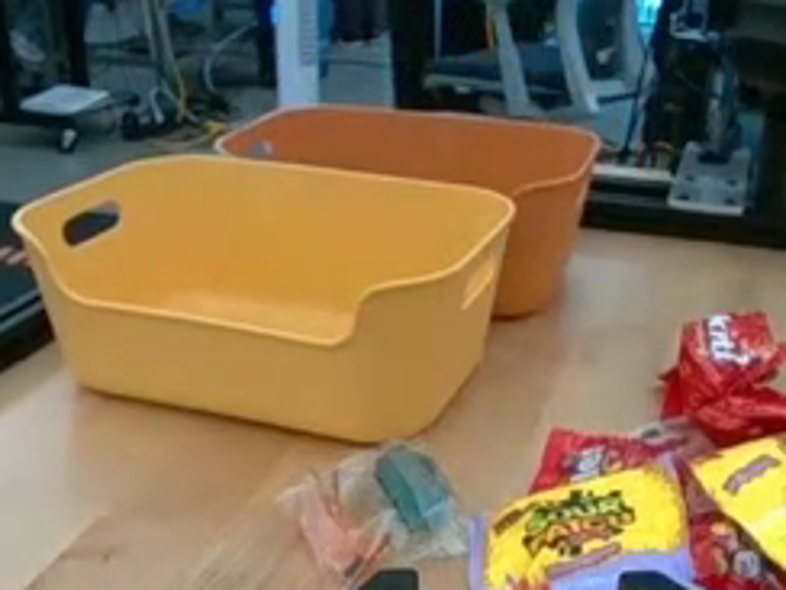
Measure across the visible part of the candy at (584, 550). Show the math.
Real span ≈ 7.4 cm
Opposite edges: (473, 580), (689, 524)
Apparent span = sqrt((689 - 473)^2 + (580 - 524)^2) = 223 px
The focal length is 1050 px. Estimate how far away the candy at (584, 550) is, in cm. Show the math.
Distance = focal length * real span / apparent span = 1050 * 7.4 / 223 = 34.8 cm
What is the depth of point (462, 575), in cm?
36.3
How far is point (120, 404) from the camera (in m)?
0.470
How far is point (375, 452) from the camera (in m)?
0.431
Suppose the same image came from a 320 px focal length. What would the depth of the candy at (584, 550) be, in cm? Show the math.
Distance = focal length * real span / apparent span = 320 * 7.4 / 223 = 10.6 cm
